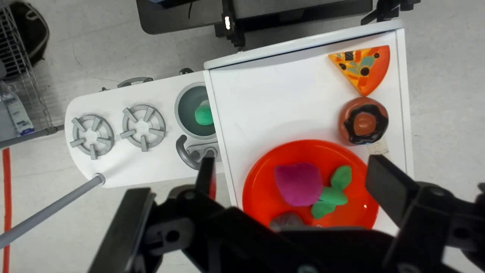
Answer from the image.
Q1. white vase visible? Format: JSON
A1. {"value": false}

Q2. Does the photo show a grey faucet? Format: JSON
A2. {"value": true}

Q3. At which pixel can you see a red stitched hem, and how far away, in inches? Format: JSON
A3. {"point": null, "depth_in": null}

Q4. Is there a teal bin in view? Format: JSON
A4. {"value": false}

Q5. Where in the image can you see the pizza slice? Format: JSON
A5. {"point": [365, 68]}

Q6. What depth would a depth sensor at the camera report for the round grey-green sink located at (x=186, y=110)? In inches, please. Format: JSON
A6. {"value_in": 31.1}

